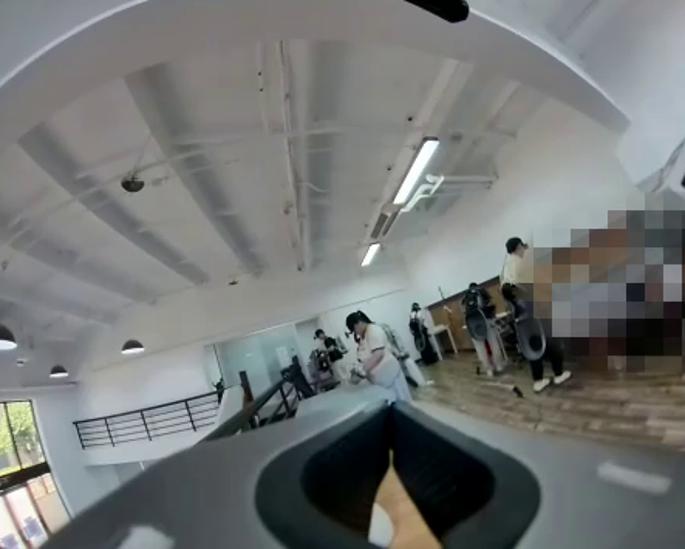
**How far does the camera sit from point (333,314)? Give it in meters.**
Around 5.67 m

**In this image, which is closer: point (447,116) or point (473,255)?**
Point (447,116)

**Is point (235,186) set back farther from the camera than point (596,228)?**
Yes

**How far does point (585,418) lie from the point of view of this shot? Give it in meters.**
Around 1.03 m

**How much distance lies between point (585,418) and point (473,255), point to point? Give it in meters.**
Around 3.25 m

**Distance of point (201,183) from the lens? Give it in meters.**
Around 2.83 m

